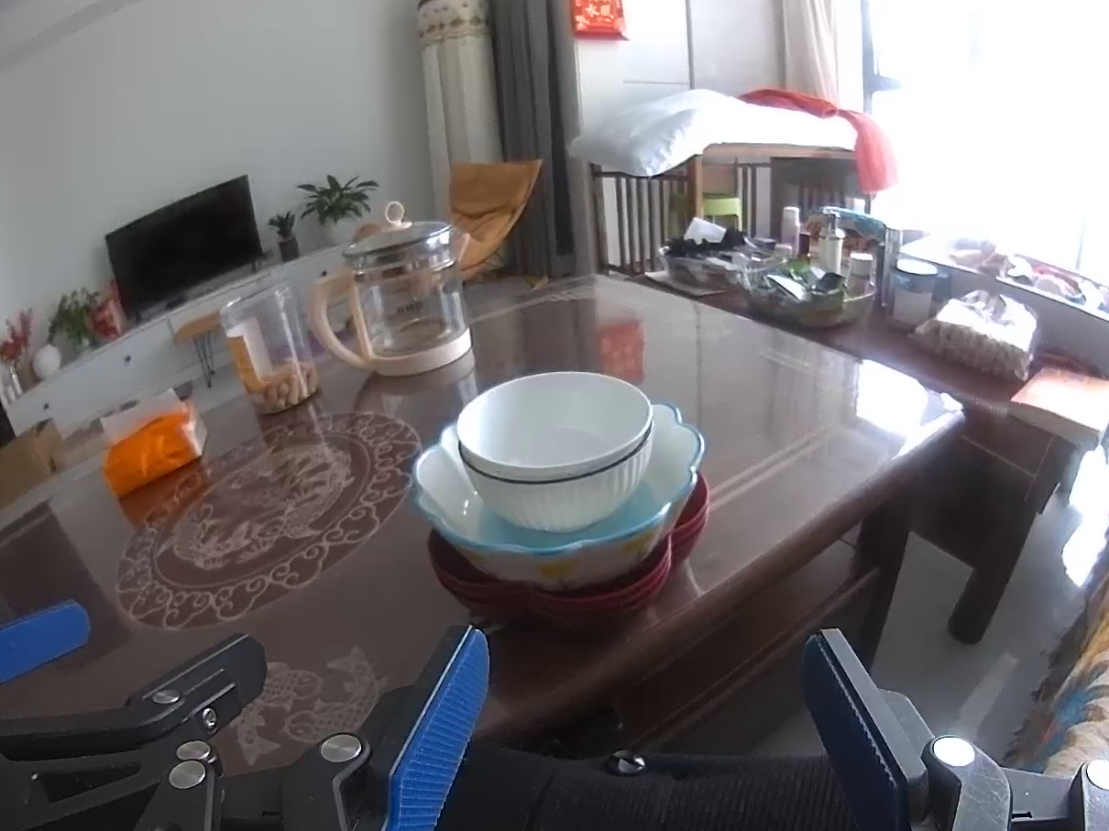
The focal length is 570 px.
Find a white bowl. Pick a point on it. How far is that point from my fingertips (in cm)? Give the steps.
Where the fingertips would meet: at (642, 644), depth ≈ 12.9 cm
White bowl: at (545, 424), depth ≈ 34.6 cm
Forward = object depth − fingertip depth = 34.6 − 12.9 = 21.7 cm
Right of the fingertips ≈ -5.8 cm
Down from the fingertips ≈ -7.6 cm
Distance = √(forward² + right² + down²) = √(21.7² + (-5.8)² + (-7.6)²) = 23.7 cm
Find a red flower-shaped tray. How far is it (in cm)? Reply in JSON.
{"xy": [597, 606], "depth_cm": 29.0}
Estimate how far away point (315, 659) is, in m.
0.318
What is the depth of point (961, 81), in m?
2.106
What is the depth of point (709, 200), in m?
2.155
